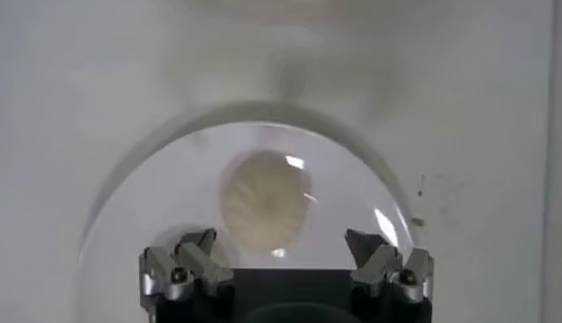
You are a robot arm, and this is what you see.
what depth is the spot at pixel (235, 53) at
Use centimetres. Roughly 31.7 cm.
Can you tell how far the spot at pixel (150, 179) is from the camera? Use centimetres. Maybe 29.5 cm.
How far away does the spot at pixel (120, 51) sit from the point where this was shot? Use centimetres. 30.2 cm.
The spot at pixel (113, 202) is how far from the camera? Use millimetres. About 288 mm from the camera.
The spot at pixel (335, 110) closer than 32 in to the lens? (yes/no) yes
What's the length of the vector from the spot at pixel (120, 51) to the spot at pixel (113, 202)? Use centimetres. The distance is about 13.5 cm.
